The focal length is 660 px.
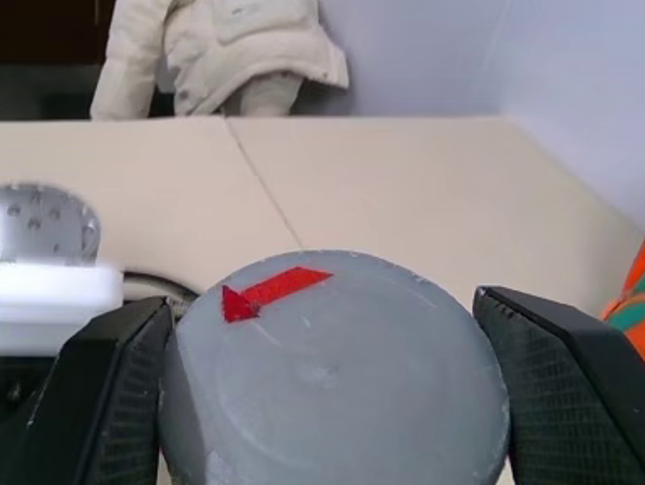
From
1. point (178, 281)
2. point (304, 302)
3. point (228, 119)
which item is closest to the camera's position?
point (304, 302)

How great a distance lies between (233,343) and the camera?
3.59 inches

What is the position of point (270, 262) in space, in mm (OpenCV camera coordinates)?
(-8, 3, 106)

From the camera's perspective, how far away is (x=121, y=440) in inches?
2.71

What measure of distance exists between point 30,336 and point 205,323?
0.174m

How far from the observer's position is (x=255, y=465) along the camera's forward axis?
0.078 m

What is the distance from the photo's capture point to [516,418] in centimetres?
8.9

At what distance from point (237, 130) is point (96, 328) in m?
0.686

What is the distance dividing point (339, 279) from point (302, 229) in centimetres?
51.7

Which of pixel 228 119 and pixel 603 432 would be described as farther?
pixel 228 119

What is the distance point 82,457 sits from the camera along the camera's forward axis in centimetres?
6.0

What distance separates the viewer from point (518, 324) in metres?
0.090

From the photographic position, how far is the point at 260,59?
1.165 m

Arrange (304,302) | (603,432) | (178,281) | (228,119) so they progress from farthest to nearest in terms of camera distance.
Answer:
(228,119) → (178,281) → (304,302) → (603,432)

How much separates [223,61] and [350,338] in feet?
3.771

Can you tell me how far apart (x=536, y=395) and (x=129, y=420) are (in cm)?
4.9

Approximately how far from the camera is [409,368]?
3.56 inches

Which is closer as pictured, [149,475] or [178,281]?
[149,475]

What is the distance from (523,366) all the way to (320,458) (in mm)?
30

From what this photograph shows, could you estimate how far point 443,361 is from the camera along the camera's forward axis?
0.303 ft

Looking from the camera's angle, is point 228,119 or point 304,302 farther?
point 228,119

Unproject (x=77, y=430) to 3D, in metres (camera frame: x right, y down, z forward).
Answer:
(-0.024, 0.018, 0.063)

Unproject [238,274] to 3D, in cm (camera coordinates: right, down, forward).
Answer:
(-1.3, 0.5, 10.4)
